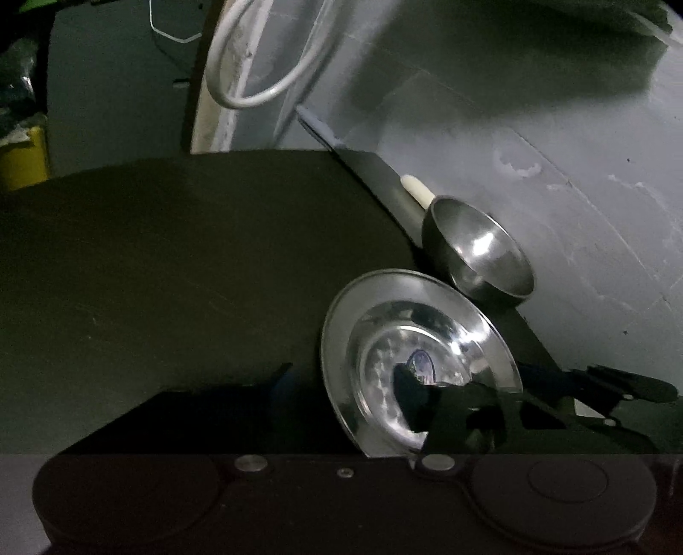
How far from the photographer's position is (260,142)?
55.5cm

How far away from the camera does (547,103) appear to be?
0.220m

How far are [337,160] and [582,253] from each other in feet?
0.947

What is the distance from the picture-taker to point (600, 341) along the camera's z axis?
0.242 m

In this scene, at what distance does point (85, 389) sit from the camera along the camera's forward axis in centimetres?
11.8

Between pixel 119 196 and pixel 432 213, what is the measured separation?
0.255 meters

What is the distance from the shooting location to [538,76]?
214 mm

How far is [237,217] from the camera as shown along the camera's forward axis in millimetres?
237

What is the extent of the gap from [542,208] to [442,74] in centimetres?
18.8

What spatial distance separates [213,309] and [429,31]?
381 mm

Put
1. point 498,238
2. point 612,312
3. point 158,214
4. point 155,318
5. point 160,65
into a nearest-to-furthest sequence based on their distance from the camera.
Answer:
point 155,318 < point 158,214 < point 612,312 < point 498,238 < point 160,65

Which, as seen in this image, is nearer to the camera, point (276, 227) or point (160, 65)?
point (276, 227)

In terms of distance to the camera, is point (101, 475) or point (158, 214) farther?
point (158, 214)

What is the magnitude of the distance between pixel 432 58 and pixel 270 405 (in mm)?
387

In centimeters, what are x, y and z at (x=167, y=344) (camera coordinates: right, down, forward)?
(-9.8, 2.8, 15.5)

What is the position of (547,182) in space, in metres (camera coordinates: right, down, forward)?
(0.194, -0.106, 0.250)

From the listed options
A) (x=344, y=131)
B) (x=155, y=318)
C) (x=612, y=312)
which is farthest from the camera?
(x=344, y=131)

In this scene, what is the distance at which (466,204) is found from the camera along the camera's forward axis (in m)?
0.300

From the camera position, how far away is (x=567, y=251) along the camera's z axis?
253 mm

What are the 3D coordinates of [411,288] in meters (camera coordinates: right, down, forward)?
(0.045, -0.003, 0.215)

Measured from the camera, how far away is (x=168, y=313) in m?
0.167

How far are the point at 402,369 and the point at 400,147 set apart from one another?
11.44 inches

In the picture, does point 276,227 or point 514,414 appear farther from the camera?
point 276,227
